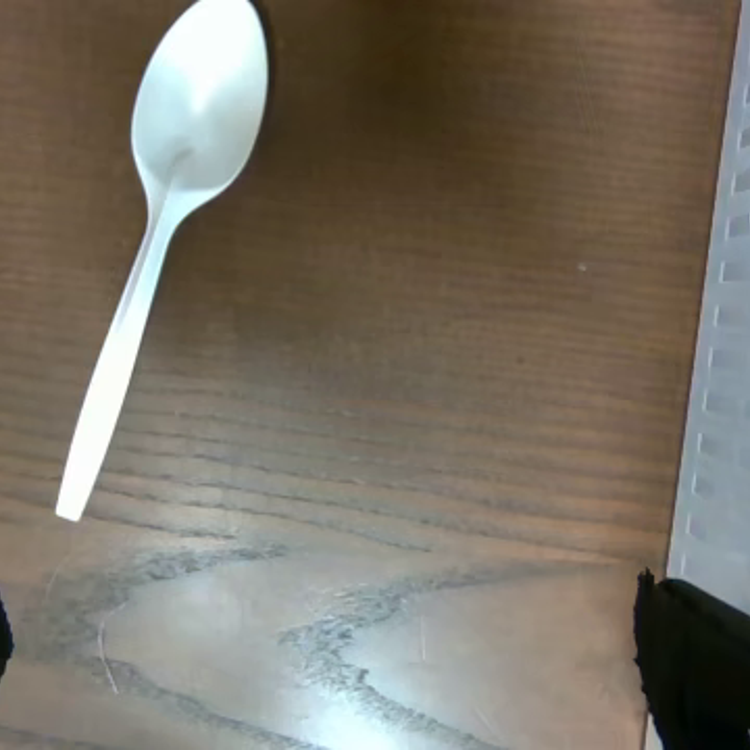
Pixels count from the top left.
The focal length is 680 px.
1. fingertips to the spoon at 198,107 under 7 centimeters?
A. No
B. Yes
A
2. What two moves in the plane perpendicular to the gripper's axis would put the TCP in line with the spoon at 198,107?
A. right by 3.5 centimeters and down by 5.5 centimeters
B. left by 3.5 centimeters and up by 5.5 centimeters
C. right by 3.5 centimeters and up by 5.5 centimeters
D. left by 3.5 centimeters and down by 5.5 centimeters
B
